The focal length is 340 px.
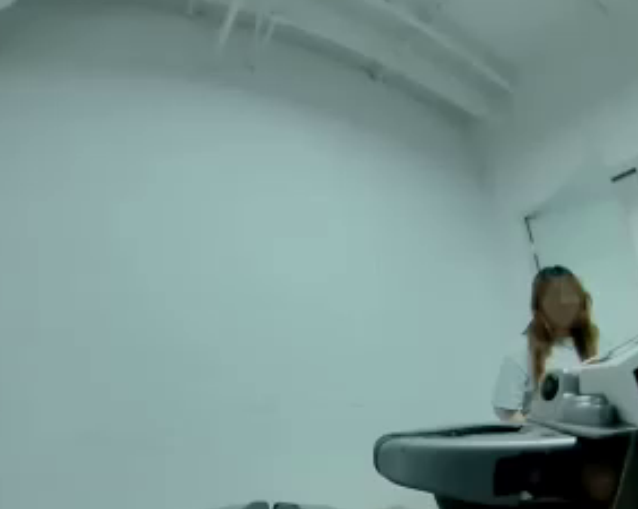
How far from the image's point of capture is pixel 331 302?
1.707 metres

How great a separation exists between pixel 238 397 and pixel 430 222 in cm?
179.7

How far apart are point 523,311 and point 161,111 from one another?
2.854 meters

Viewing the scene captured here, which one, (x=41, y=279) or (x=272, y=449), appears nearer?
(x=41, y=279)

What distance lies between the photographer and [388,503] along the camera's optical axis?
1432 mm

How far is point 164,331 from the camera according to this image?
47.97 inches

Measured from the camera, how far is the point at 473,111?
10.332 ft

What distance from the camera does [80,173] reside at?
1298 millimetres

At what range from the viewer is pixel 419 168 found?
103.98 inches

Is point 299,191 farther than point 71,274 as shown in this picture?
Yes

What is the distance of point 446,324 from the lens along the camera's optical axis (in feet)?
6.958

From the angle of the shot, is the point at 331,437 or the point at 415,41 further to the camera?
the point at 415,41

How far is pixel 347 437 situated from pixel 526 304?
6.480 feet

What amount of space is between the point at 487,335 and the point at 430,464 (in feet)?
8.296

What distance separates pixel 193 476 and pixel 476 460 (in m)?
1.292

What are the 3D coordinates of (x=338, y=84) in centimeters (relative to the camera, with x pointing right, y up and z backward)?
(16.2, 126.8, -256.5)

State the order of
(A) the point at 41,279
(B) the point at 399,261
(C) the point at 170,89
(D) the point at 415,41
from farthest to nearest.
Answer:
1. (D) the point at 415,41
2. (B) the point at 399,261
3. (C) the point at 170,89
4. (A) the point at 41,279

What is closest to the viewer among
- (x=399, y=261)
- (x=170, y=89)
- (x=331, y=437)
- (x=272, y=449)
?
(x=272, y=449)

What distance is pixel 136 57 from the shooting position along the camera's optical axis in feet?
5.676

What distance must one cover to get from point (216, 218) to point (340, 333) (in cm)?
81.3

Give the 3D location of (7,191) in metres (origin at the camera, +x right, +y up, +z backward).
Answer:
(-1.245, 0.341, -1.098)

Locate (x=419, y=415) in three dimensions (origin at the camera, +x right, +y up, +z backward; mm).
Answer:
(583, -859, -1737)

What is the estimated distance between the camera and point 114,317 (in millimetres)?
1137
